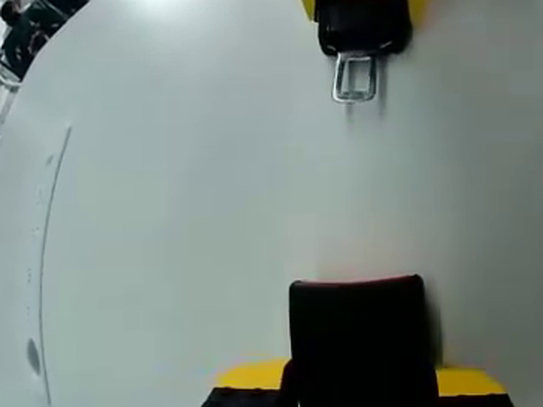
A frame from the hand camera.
- The point at <309, 67> closer than the point at <491, 340>? Yes or no?
- no
- So how far away from us is the point at <248, 224> in this picture?
- 16.3 centimeters from the camera.
- Check whether the distance from the camera to the point at <442, 39> exceeds 26 centimeters. Yes or no?
- no
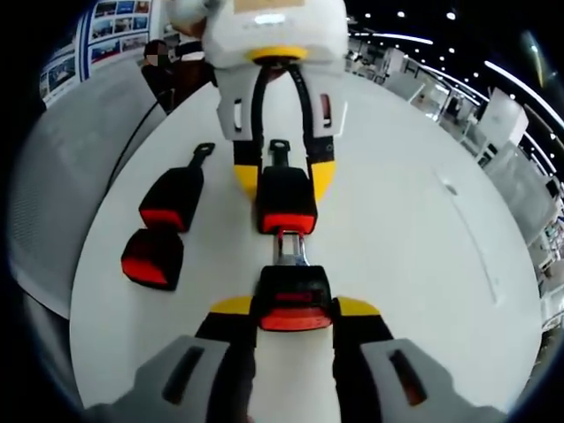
- The point at <327, 206> closer than the point at <363, 157>? Yes or no?
- yes
- So how far away from us is the point at <300, 254> in this picture?
- 15.3 centimeters from the camera.
- Check whether the distance from the camera to the point at <318, 119> exceeds 8.5 centimeters. Yes or no?
- yes
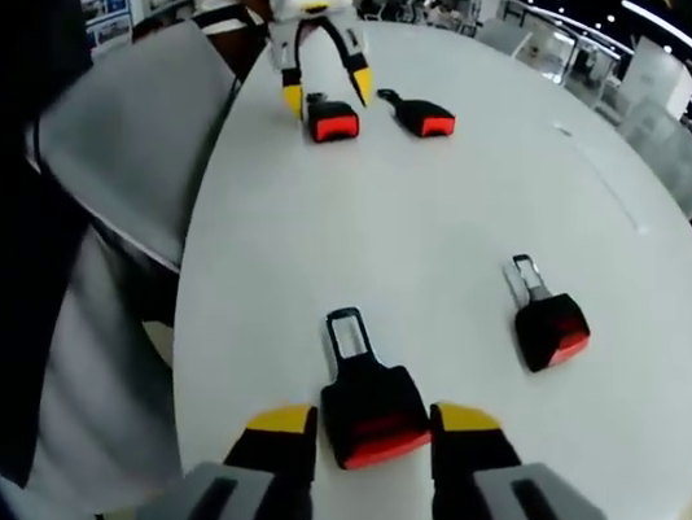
- The point at <495, 215> closer than the point at <373, 272>? Yes or no?
- no
- So how far away from us is the point at <489, 139> in this picture?
- 31.0 centimeters from the camera.
- Check whether the distance from the camera to the point at <220, 84> exceeds 22 centimeters. Yes or no?
- yes
